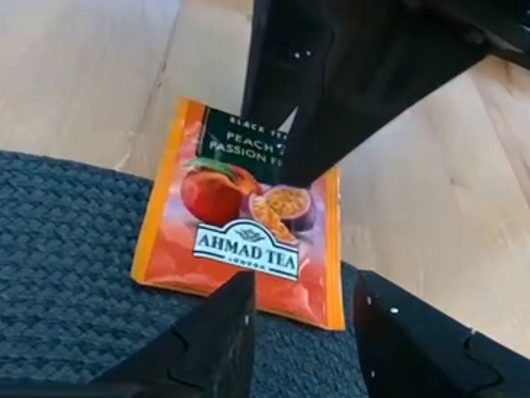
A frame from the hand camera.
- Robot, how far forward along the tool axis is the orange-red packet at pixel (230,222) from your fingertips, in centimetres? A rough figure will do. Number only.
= 5
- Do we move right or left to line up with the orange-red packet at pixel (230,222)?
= left
